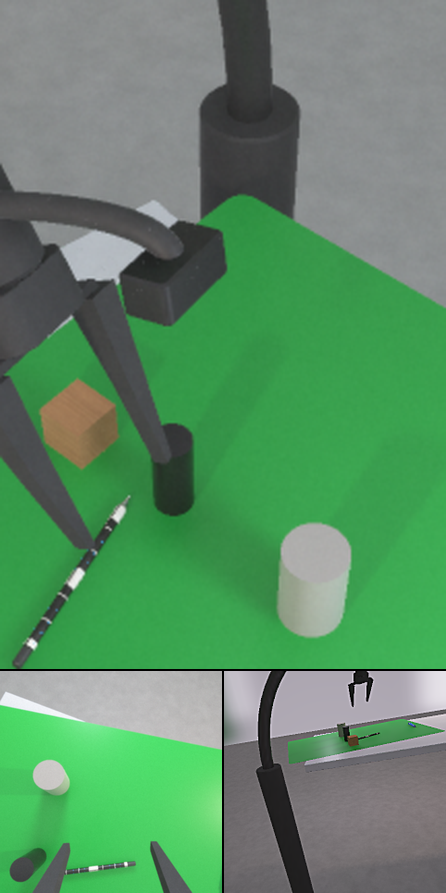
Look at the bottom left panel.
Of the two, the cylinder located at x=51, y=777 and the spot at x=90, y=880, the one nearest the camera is the cylinder located at x=51, y=777.
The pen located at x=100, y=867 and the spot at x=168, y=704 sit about one thousand two hundred fifty-eight millimetres from each other.
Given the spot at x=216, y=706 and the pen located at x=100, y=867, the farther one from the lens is the spot at x=216, y=706.
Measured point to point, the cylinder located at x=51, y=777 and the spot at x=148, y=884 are two hundred thirty-three millimetres apart.
